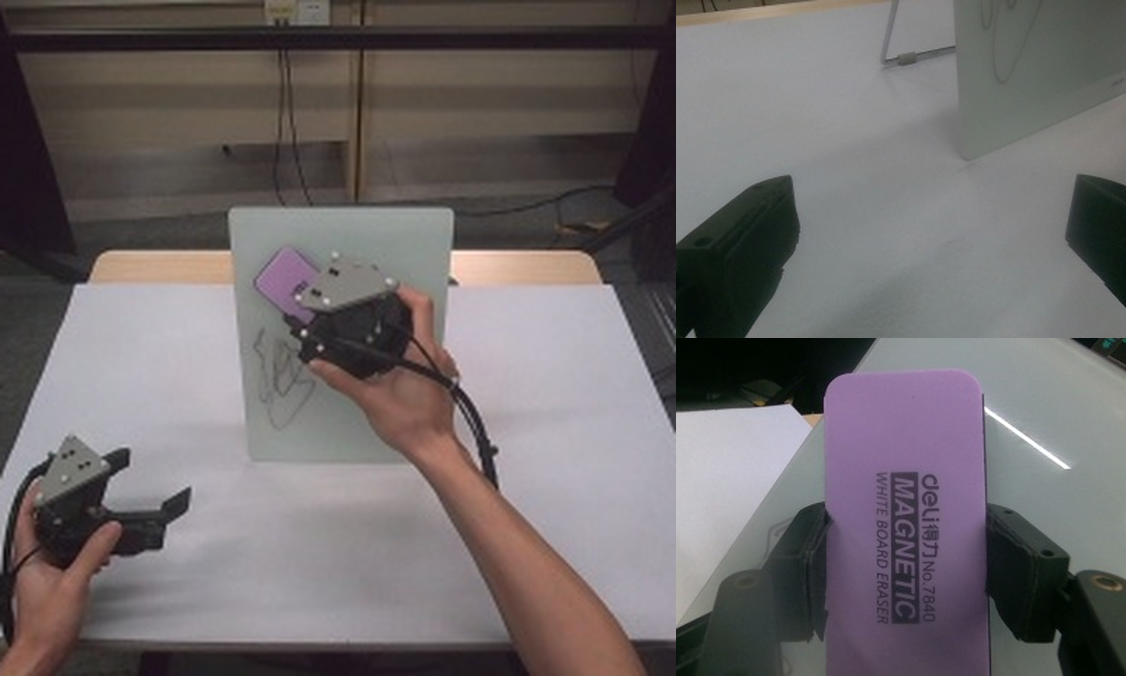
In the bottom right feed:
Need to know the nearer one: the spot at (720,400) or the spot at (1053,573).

The spot at (1053,573)

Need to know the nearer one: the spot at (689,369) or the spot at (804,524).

The spot at (804,524)

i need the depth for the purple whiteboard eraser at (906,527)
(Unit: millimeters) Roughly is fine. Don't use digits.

Eighty-two millimetres

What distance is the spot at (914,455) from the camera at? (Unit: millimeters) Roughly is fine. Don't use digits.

Eighty-three millimetres

